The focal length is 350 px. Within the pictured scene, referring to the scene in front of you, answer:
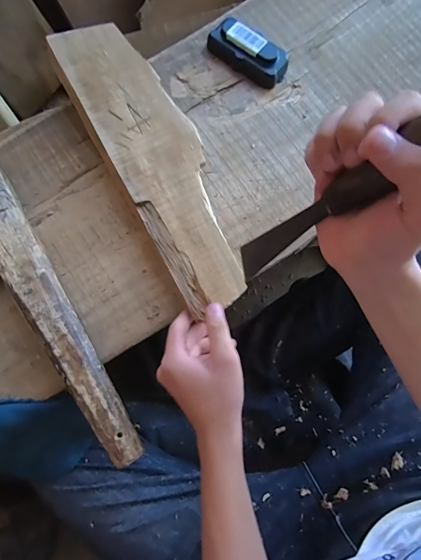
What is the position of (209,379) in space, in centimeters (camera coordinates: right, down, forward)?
(-0.1, 9.0, 31.4)

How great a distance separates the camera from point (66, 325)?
351mm

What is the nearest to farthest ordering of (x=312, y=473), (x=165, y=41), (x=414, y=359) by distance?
(x=414, y=359) → (x=312, y=473) → (x=165, y=41)

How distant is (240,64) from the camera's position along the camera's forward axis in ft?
1.486

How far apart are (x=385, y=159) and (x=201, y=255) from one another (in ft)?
0.720

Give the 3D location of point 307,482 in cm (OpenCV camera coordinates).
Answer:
(11.7, 24.4, 42.0)

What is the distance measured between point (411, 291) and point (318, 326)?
1.132 ft

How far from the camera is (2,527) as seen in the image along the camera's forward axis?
1.608 feet

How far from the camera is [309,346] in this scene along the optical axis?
1.935ft

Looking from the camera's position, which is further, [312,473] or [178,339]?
[312,473]

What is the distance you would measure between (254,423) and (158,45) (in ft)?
2.265

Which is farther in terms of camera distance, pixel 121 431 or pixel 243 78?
pixel 243 78

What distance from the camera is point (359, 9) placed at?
0.484 metres

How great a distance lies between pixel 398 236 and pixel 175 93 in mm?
367

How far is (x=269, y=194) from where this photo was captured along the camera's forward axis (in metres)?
0.428

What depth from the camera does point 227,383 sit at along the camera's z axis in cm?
31.6

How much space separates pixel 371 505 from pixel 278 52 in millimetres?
545

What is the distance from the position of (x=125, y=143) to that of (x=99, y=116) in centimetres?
4.3

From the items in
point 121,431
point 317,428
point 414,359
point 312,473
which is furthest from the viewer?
point 317,428

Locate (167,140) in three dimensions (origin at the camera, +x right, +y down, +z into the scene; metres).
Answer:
(-0.049, -0.159, 0.398)

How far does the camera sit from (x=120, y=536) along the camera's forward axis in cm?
41.7

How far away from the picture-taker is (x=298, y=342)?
58.4cm

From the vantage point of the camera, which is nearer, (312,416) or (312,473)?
(312,473)
